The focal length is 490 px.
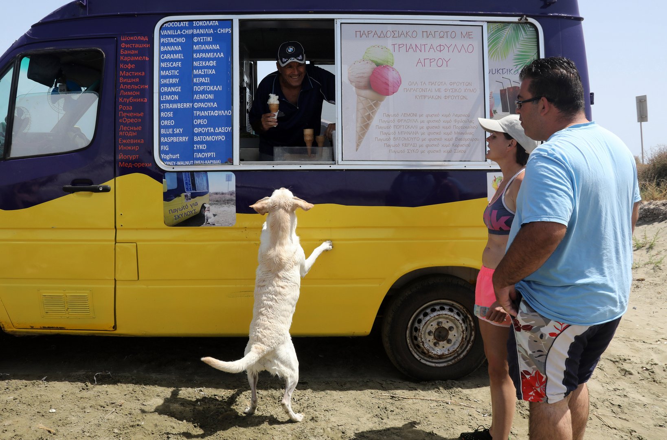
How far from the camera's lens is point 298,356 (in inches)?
173

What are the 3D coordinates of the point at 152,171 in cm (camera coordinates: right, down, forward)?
(-134, -36, 358)

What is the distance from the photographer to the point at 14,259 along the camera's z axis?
3650 millimetres

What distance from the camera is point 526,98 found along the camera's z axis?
2.34 metres

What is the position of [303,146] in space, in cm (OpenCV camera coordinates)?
(-24, -60, 396)

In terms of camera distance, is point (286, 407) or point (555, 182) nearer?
point (555, 182)

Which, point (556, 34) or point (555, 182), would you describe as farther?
point (556, 34)

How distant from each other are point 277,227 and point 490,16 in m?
2.27

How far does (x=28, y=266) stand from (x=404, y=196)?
2879 millimetres

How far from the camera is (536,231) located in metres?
1.99

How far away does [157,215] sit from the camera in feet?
11.8

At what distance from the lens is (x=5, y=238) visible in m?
3.65

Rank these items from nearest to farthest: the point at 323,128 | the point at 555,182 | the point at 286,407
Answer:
the point at 555,182, the point at 286,407, the point at 323,128

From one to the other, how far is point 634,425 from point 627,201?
2165 millimetres

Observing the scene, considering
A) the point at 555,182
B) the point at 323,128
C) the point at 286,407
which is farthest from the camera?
the point at 323,128

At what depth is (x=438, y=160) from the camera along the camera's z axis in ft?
12.0

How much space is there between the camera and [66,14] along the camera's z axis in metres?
3.68

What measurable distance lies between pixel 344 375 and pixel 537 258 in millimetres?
2476

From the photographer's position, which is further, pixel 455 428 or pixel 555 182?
pixel 455 428

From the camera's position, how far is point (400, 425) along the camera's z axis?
11.0ft

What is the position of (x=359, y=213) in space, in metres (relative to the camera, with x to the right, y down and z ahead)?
(0.19, -0.05, 3.63)

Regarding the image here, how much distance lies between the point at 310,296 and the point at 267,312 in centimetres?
56

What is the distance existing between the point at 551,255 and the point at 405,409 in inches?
76.0
